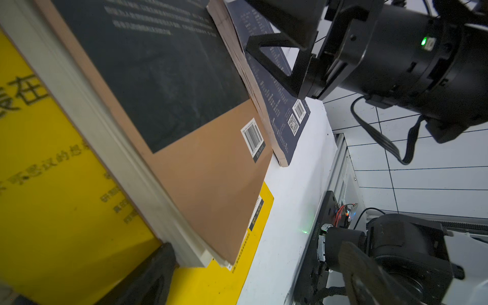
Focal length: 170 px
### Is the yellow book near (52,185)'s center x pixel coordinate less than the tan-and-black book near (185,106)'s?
yes

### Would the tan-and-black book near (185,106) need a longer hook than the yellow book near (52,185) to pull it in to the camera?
yes

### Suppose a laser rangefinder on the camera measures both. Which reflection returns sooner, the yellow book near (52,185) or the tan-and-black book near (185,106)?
the yellow book

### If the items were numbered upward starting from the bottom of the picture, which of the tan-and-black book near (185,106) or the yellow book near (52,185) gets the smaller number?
the yellow book

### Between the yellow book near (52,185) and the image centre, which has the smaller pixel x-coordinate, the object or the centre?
the object

